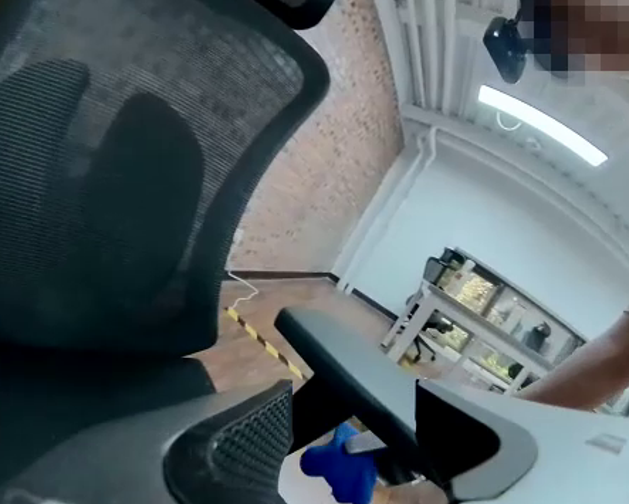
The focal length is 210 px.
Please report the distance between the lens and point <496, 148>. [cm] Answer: 182 centimetres.
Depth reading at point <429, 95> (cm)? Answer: 201 centimetres.
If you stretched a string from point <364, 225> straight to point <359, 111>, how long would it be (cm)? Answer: 162 centimetres.
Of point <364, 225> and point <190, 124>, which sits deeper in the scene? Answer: Point <364, 225>.
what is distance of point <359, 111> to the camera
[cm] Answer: 181 centimetres.
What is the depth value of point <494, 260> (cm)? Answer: 226 centimetres.
